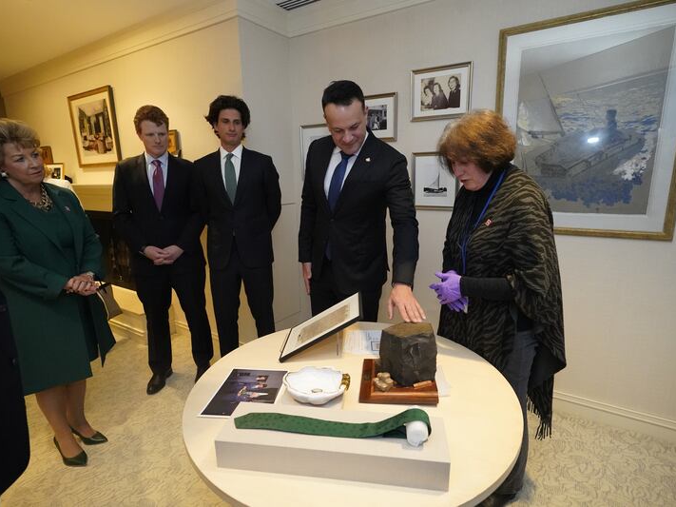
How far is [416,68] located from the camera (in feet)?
7.67

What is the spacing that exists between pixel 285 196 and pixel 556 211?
1910mm

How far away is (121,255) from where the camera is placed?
365 cm

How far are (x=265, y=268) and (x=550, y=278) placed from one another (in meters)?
1.62

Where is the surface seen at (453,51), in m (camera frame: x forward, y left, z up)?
(2.20, -0.70, 1.21)

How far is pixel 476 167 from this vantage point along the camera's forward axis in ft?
4.27

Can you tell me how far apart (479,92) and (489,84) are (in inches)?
2.5

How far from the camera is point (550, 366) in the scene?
1.37 meters

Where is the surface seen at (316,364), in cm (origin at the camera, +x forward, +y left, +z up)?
(126, 7, -38)

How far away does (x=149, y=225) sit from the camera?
2312 mm

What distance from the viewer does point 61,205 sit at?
1.76 metres

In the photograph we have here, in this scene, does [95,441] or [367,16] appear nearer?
[95,441]

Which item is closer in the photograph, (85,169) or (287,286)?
(287,286)

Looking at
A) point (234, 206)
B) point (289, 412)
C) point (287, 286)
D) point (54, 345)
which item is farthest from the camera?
point (287, 286)

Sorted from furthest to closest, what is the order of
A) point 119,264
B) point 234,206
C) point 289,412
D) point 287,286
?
point 119,264 → point 287,286 → point 234,206 → point 289,412

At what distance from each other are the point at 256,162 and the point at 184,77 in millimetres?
1130

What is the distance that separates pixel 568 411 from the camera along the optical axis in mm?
2205

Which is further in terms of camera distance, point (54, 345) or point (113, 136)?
point (113, 136)

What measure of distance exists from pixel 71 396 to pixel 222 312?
87 cm

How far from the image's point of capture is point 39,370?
67.4 inches

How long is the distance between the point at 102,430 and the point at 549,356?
2.38m

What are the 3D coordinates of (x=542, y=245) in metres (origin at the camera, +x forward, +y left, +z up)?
(1.16, -0.65, 0.02)

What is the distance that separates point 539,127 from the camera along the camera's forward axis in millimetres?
2019
